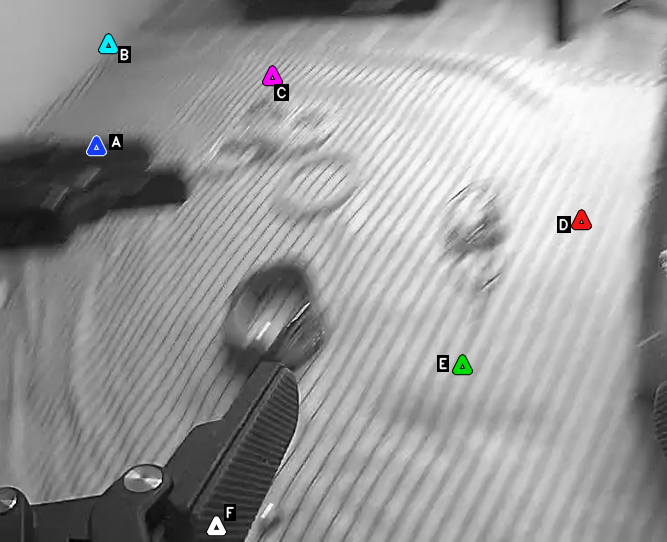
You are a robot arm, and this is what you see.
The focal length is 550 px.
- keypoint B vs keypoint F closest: Keypoint F
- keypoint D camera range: 11.0 inches
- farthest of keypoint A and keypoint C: Keypoint C
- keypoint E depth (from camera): 10.4 inches
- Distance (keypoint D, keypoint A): 10.5 inches
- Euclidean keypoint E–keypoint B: 24.7 inches
